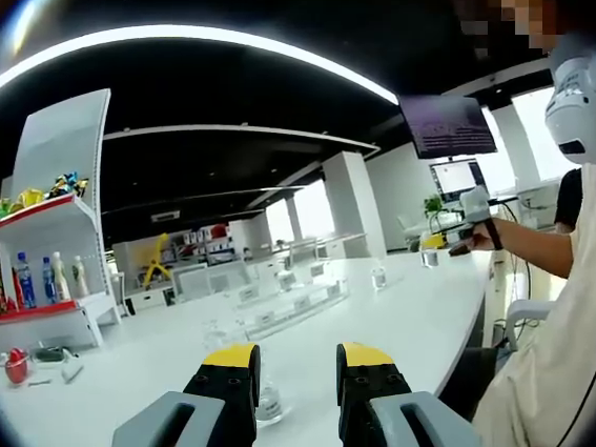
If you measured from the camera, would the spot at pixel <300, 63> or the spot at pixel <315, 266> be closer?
the spot at pixel <315, 266>
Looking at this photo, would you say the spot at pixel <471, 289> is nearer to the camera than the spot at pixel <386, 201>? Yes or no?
yes
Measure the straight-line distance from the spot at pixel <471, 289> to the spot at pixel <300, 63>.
2.86 m
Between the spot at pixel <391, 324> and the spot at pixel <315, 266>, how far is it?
0.32 m
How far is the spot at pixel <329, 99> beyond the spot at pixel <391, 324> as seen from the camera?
2.74 m
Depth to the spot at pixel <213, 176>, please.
4.53 m
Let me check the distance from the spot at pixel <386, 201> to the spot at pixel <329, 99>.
3.22 m
